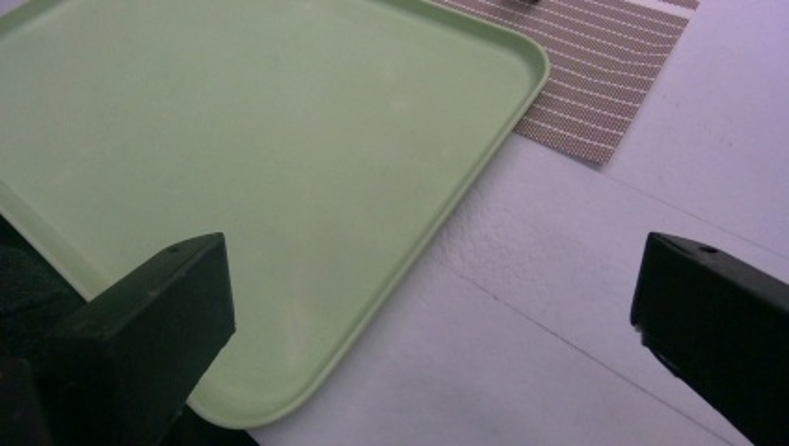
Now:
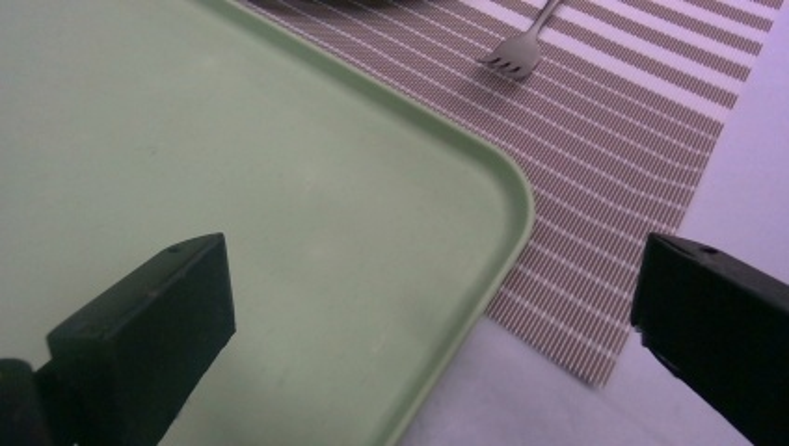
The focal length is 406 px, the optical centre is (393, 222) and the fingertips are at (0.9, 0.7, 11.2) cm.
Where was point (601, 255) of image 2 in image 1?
[601, 97]
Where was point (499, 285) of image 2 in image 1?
[522, 115]
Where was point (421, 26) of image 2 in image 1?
out of view
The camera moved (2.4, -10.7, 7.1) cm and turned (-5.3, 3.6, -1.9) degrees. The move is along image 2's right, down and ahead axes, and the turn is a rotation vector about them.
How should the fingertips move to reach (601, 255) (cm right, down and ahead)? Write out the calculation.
Same point in image 1: (601, 97)
Lens distortion: small
Corrected for the turn = (601, 97) rotated by (5.3, -3.6, 1.9) degrees = (580, 66)
Parallax in y = 66 - 255 = -189 px
Pixels from centre = 66 - 222 = -156 px
Depth = (focal length * move down - pixels from centre * move ahead) / parallax = (406 * (-10.7) - (-156) * 7.1) / (-189) = (-4344.2 - (-1107.6)) / (-189) = -3236.6 / (-189) = 17.1 cm
Right of the camera = (x - centre x) * depth / focal length = (601 - 393) * 17.1 / 406 = 8.8 cm
Down from the camera = (y - centre y) * depth / focal length = (255 - 222) * 17.1 / 406 = 1.4 cm
From the fingertips = (right, down, depth) - fingertips = (8.8, 1.4, 17.1) - (0.9, 0.7, 11.2) = (7.9, 0.7, 5.9) cm
Between the fingers? no
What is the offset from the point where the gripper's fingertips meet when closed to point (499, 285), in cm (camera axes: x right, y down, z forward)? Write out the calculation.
Same point in image 1: (522, 115)
Lens distortion: small
Corrected for the turn = (522, 115) rotated by (5.3, -3.6, 1.9) degrees = (502, 80)
Parallax in y = 80 - 285 = -205 px
Pixels from centre = 80 - 222 = -142 px
Depth = (focal length * move down - pixels from centre * move ahead) / parallax = (406 * (-10.7) - (-142) * 7.1) / (-205) = (-4344.2 - (-1008.2)) / (-205) = -3336 / (-205) = 16.3 cm
Right of the camera = (x - centre x) * depth / focal length = (499 - 393) * 16.3 / 406 = 4.3 cm
Down from the camera = (y - centre y) * depth / focal length = (285 - 222) * 16.3 / 406 = 2.5 cm
From the fingertips = (right, down, depth) - fingertips = (4.3, 2.5, 16.3) - (0.9, 0.7, 11.2) = (3.4, 1.8, 5.1) cm
Between the fingers? no
